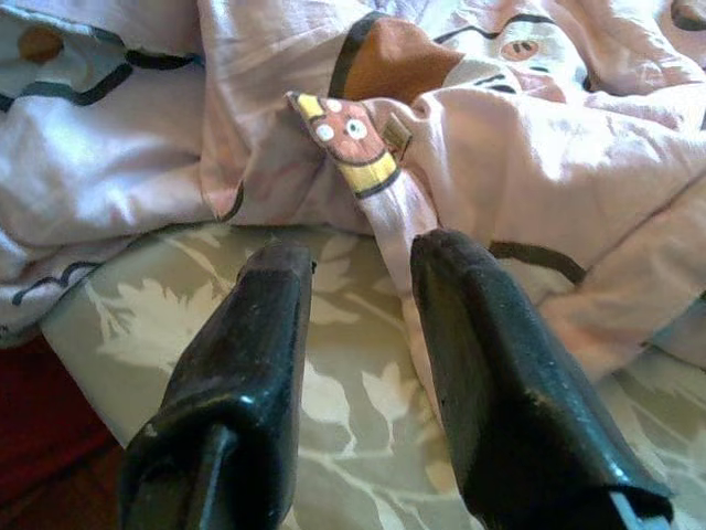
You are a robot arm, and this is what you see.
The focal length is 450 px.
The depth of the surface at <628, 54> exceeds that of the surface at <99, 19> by 4.6 inches.
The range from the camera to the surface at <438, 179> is 9.3 inches.
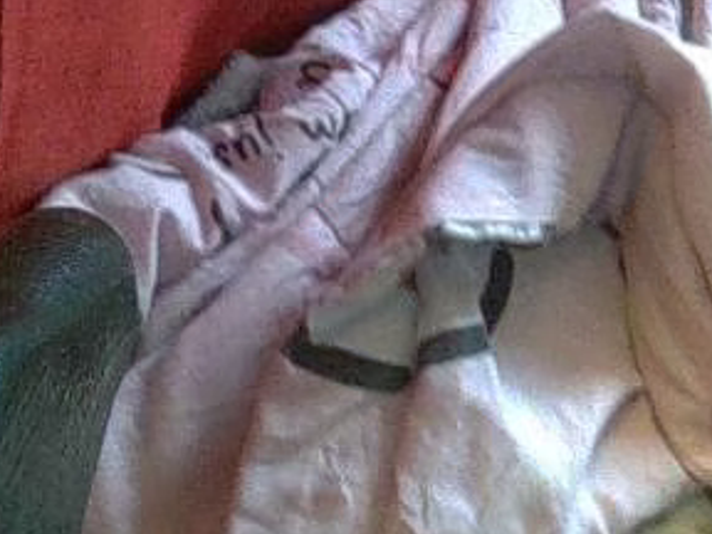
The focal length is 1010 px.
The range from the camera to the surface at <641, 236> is 14.8 inches.
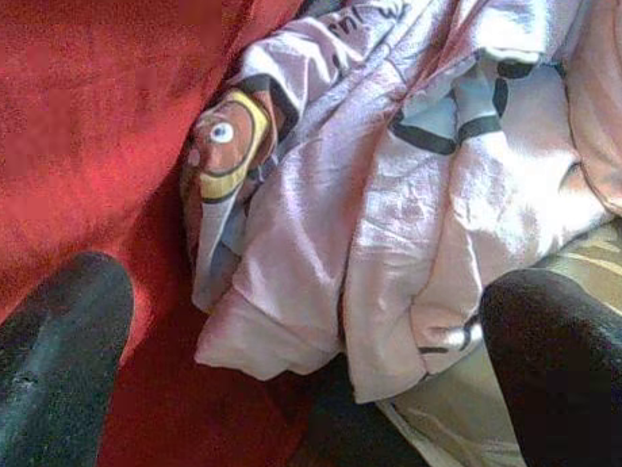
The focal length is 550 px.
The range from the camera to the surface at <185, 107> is 10.1 inches.
